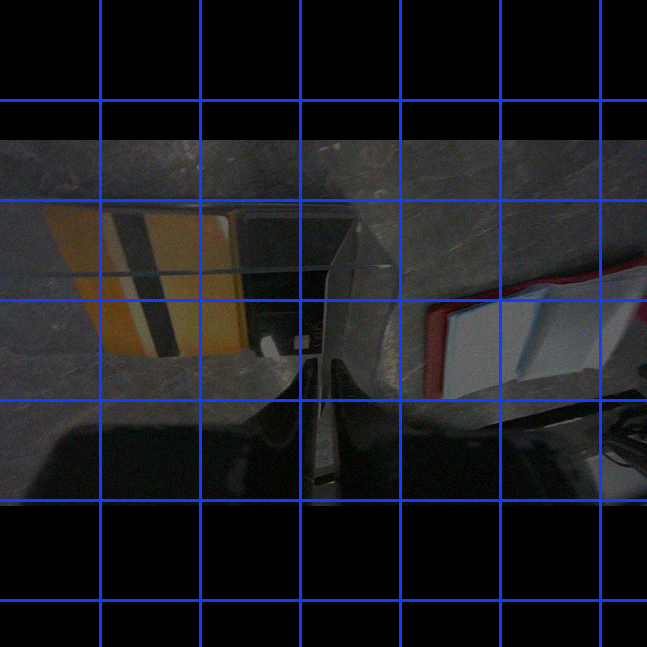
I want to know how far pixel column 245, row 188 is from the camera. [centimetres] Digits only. 15.1
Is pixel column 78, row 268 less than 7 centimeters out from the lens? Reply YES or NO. NO
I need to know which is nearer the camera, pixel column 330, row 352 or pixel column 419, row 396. pixel column 330, row 352
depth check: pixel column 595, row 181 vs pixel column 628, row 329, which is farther pixel column 628, row 329
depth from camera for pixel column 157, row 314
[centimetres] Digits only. 17.5
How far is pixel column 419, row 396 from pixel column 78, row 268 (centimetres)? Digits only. 25.0
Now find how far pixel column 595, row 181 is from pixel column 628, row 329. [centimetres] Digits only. 16.3
